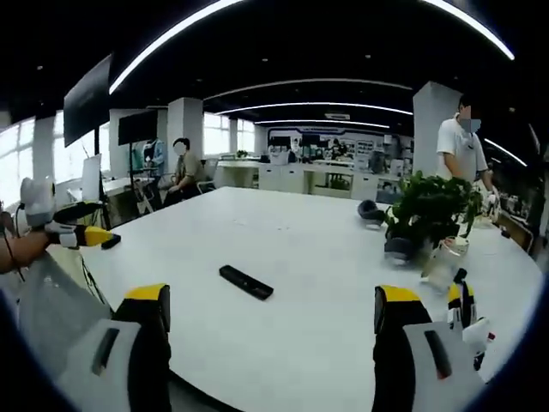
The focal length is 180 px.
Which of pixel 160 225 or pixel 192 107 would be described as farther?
pixel 192 107

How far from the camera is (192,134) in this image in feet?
12.933

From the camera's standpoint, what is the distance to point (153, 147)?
2.258 m

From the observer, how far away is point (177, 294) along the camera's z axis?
1.109 ft

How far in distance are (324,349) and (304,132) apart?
553.8 cm

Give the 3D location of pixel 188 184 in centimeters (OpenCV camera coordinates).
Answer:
(-119.6, -30.1, 235.2)

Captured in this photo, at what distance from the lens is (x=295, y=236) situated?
0.640 meters

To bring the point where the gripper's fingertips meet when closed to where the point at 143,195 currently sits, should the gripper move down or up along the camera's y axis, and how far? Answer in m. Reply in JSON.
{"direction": "up", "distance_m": 0.204}

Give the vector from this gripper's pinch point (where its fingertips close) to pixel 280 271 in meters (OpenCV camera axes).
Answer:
(0.010, 0.114, 0.319)

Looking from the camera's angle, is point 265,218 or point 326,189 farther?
point 326,189

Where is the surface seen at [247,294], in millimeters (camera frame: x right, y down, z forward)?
(-56, 197, 365)

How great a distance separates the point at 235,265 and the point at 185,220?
434 millimetres

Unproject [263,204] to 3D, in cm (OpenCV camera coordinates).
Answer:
(-4.9, -0.8, 98.8)

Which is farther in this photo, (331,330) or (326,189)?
(326,189)

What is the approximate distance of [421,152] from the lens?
2156mm

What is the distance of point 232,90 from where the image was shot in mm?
3570

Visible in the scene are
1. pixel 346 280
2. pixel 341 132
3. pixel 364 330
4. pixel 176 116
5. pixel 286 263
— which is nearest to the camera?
pixel 364 330

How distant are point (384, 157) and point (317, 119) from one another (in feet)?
9.214

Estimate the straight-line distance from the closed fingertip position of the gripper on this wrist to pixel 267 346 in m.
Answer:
0.215

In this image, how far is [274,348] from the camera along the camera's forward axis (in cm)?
23.4

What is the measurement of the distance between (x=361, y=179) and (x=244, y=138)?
4.069 metres

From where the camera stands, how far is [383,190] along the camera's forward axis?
244.2 cm

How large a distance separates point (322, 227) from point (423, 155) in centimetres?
281.5

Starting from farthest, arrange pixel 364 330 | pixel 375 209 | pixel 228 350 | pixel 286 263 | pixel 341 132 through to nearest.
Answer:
pixel 341 132 > pixel 375 209 > pixel 286 263 > pixel 364 330 > pixel 228 350

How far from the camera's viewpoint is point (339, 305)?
32.2cm

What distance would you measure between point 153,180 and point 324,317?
2.608 metres

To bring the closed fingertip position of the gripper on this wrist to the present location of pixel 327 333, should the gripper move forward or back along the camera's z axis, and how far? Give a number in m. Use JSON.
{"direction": "forward", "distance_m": 0.132}
